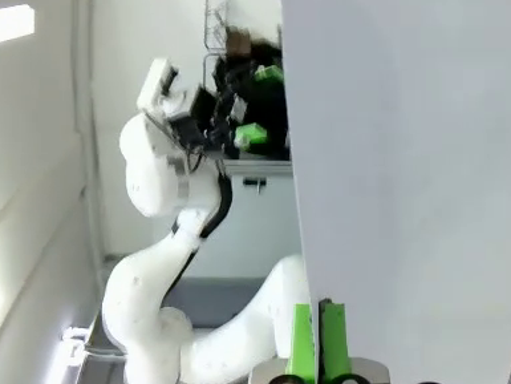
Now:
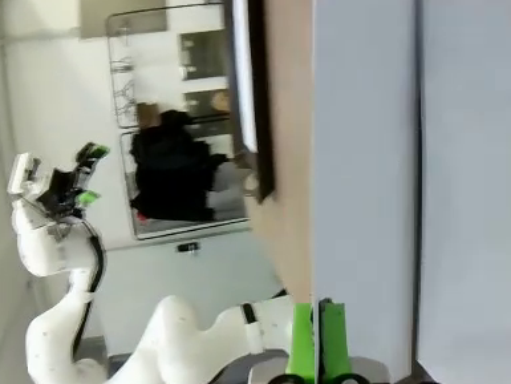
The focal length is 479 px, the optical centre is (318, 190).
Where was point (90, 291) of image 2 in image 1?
[200, 236]
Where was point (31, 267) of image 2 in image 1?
[140, 200]
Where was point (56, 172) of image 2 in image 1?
[202, 91]
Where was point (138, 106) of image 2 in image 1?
[229, 30]
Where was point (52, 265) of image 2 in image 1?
[167, 201]
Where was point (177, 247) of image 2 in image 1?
[244, 180]
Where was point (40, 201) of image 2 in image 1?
[169, 123]
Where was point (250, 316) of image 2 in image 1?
hidden
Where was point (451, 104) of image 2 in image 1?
out of view
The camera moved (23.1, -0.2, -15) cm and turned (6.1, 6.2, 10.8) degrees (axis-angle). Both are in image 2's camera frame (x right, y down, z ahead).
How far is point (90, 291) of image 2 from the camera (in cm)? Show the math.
Same point in image 1: (200, 236)
Lens distortion: too large to triangulate
Depth ≈ 98.2 cm
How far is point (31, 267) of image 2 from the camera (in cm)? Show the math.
Same point in image 1: (140, 200)
Lens distortion: too large to triangulate
Depth ≈ 84.4 cm
